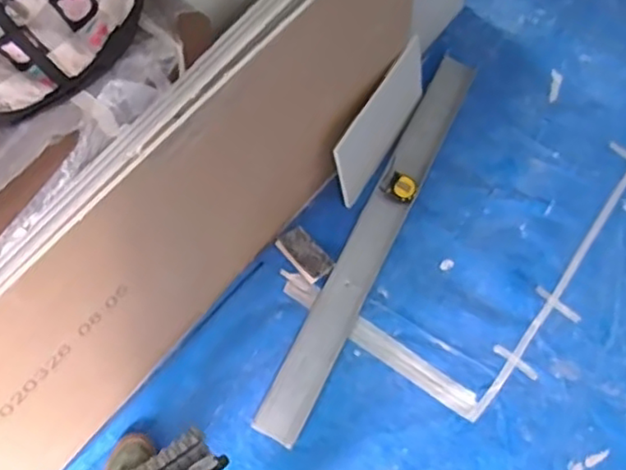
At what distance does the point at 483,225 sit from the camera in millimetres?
1627

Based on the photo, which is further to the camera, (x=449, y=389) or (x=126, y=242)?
(x=449, y=389)

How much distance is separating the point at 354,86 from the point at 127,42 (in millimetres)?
621

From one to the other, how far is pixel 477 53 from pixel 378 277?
741mm

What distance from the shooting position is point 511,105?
1.764 m

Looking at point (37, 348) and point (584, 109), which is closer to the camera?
point (37, 348)

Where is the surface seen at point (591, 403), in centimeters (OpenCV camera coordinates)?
(62.7, 37.7, 147.2)

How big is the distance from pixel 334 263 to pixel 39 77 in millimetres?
824

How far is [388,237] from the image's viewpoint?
5.226 feet

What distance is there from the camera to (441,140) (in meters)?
1.674

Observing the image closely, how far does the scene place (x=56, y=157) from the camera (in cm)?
90.3

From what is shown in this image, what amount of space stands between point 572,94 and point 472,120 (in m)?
0.319

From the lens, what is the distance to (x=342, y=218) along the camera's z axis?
1.605 m

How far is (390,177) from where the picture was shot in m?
1.646

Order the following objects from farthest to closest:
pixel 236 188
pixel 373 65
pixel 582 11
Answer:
pixel 582 11, pixel 373 65, pixel 236 188

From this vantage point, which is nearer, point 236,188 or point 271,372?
point 236,188

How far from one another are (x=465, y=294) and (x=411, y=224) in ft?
0.693

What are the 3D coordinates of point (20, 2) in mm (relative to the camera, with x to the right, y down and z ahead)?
(-400, -318, 898)

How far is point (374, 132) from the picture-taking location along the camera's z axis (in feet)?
5.536

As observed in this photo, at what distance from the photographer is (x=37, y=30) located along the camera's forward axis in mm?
898

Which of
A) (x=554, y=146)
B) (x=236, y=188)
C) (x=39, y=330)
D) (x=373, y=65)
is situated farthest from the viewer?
(x=554, y=146)

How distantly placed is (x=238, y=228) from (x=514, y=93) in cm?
89.0

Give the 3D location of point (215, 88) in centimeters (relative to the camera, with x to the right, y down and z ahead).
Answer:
(-15.4, -23.2, 103.8)
